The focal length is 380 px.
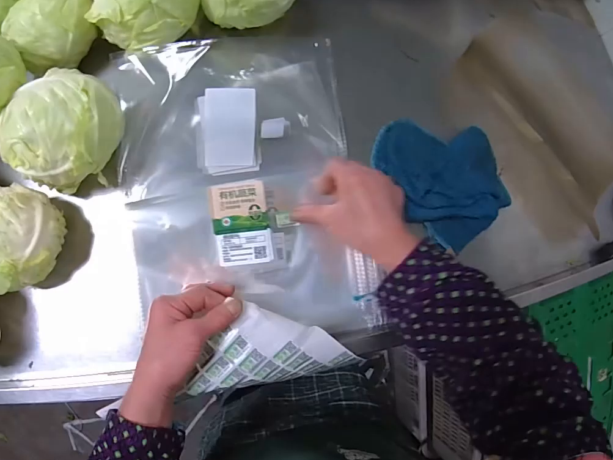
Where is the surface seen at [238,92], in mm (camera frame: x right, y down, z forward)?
(-70, -150, 385)

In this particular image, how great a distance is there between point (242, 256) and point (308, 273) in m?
0.075

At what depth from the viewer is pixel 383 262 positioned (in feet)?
1.147

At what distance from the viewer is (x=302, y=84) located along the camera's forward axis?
455 millimetres

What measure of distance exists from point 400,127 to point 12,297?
550mm

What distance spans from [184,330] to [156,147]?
0.218 metres

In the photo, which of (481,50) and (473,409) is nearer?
(473,409)

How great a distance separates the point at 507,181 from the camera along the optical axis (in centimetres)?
52.2

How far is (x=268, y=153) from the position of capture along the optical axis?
0.517m

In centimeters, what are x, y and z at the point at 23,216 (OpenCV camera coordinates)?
(-27.6, -1.9, 29.3)

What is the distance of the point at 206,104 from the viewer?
37.8cm

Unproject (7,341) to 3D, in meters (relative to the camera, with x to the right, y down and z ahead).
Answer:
(-0.376, 0.137, 0.349)

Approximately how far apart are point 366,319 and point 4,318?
45.6 centimetres

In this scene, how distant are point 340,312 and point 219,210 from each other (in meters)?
0.177

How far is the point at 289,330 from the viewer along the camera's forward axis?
0.360 m

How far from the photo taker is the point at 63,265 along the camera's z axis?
387 millimetres

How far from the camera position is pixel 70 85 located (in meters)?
0.287

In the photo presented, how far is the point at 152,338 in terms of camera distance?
30.4 cm

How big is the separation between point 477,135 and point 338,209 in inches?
10.74
